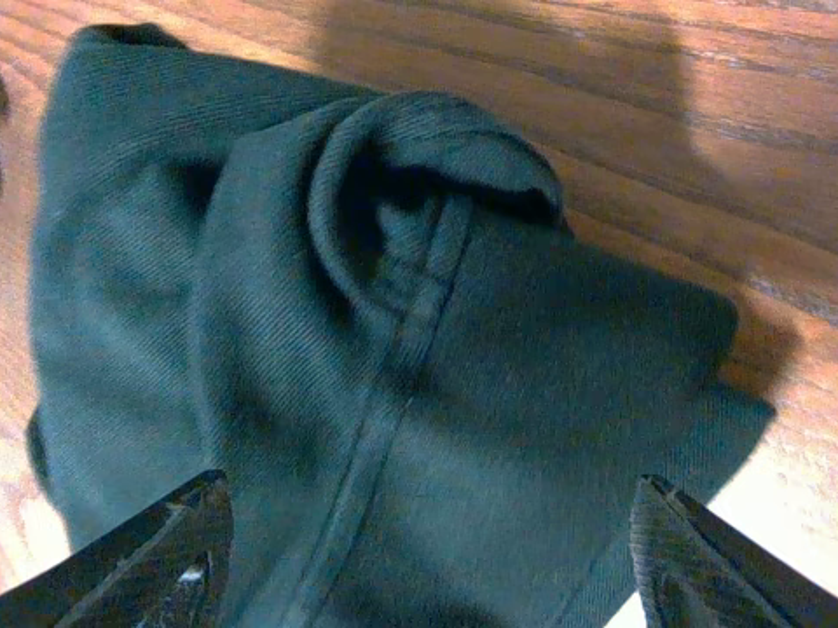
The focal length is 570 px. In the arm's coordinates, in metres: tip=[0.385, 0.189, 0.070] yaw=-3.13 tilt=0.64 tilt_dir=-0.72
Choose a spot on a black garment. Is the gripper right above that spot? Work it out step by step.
Black garment: at (336, 325)
Going straight down, the gripper lands at: (528, 454)
Error right in the image: about -0.040 m
Error up in the image: about 0.030 m
Image right, in the arm's axes = (cos(yaw), sin(yaw)) = (cos(-3.13), sin(-3.13)) = (-1.000, -0.012)
Image up, in the arm's axes = (-sin(yaw), cos(yaw)) = (0.012, -1.000)
Move = error right * image right + error up * image up = -0.040 * (-1.000, -0.012) + 0.030 * (0.012, -1.000) = (0.040, -0.030) m
Target = tip + move = (0.385, 0.189) + (0.040, -0.030) = (0.425, 0.159) m
Length of the move = sqrt(0.040^2 + (-0.030)^2) = 0.050 m
Lined up (within 0.02 m)? 0.050 >= 0.02, so no
